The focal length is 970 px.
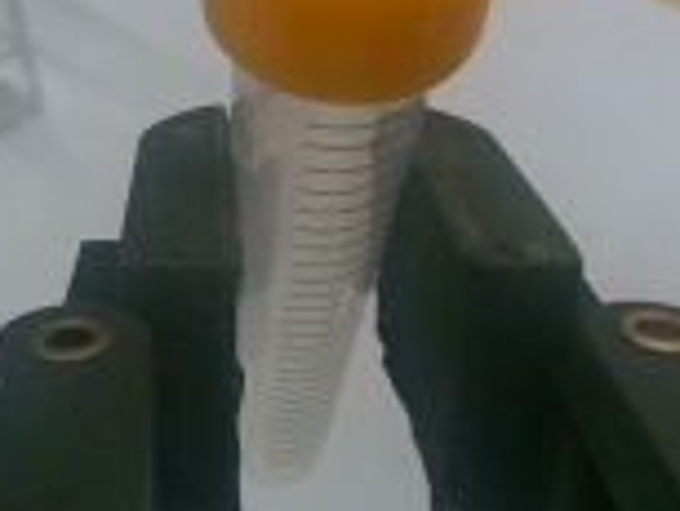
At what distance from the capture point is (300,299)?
9.4 cm

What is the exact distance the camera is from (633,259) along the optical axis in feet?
0.966

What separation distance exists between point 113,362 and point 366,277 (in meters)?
0.032

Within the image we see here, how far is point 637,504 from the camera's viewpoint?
0.066 metres

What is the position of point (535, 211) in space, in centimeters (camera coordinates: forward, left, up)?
(8.5, -1.6, 0.4)

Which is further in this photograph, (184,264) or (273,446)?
(273,446)

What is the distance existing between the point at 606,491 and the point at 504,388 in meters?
0.011

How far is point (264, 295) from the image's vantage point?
9.4 centimetres

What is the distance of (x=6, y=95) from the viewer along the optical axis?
0.323 metres

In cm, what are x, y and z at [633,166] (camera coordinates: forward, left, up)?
(31.8, -9.2, 2.9)

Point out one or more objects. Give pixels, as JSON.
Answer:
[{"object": "orange-capped clear plastic tube", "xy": [322, 179]}]

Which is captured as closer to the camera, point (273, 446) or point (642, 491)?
point (642, 491)

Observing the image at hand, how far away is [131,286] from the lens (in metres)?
0.076

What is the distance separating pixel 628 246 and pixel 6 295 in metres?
0.184

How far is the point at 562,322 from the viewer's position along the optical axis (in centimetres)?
8.0

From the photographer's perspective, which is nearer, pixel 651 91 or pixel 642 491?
pixel 642 491

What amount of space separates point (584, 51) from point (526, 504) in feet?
0.952

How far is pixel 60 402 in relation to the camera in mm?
66
